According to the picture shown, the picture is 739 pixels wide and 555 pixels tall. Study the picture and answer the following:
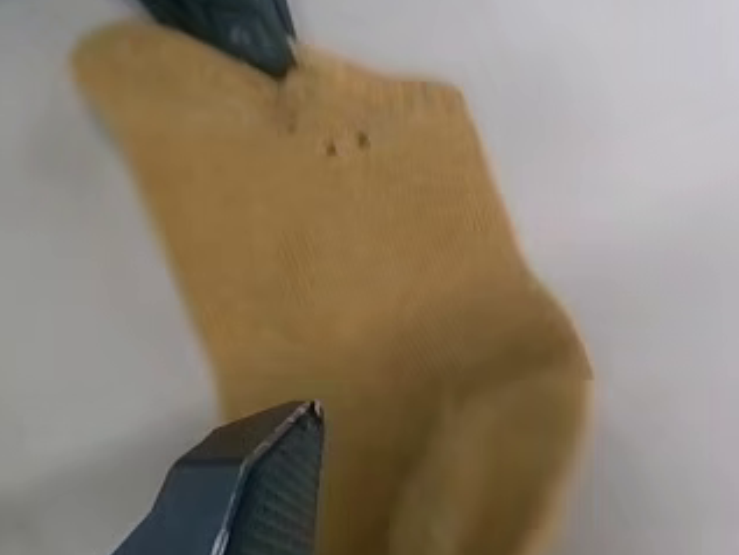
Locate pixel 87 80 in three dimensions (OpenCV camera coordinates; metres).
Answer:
(-0.063, -0.044, 0.215)

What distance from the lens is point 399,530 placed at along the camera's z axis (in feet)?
0.519

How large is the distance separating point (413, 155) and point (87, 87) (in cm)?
7.5

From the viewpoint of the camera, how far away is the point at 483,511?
6.39 inches

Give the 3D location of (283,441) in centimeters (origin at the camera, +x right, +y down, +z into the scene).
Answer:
(-0.8, 1.6, 8.7)

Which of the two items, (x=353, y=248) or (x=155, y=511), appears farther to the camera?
(x=353, y=248)

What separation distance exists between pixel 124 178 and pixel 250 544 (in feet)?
0.472

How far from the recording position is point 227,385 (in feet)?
0.581

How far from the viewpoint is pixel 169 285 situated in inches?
7.49

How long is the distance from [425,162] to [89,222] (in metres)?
0.077

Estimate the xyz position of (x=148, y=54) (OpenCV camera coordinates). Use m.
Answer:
(-0.051, -0.051, 0.221)

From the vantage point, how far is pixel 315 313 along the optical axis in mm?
188

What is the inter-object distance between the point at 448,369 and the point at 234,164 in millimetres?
67

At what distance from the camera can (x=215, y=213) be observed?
199 millimetres

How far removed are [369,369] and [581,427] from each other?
4.4cm

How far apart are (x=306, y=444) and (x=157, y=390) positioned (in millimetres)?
85

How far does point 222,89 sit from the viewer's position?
22.1cm

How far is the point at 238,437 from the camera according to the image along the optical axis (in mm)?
88

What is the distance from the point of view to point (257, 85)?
0.734 ft
